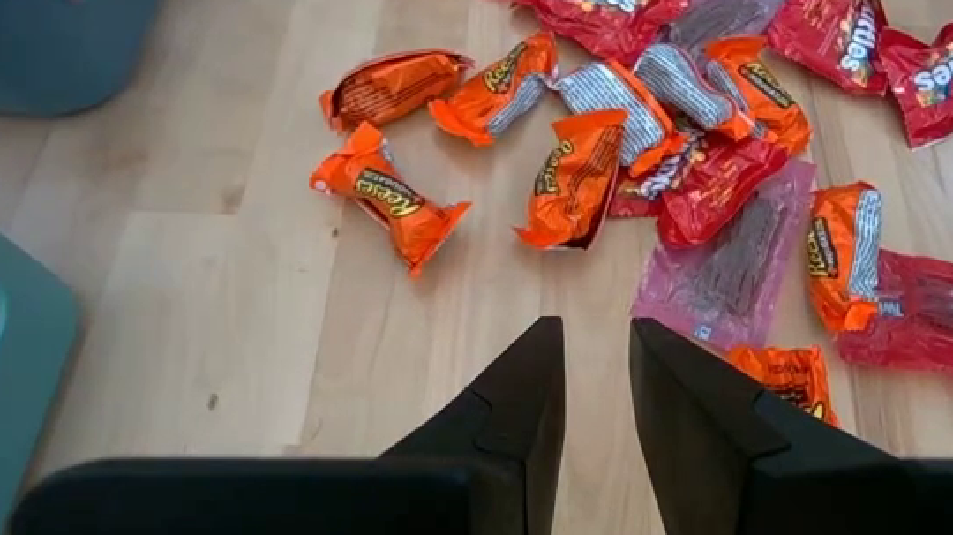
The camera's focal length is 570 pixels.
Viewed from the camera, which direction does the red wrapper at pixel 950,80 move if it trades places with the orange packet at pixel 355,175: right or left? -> left
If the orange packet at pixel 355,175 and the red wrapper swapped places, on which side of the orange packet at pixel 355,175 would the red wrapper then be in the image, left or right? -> left
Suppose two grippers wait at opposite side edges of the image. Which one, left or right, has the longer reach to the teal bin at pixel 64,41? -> right
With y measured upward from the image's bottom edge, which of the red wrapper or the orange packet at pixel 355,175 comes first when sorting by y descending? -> the red wrapper
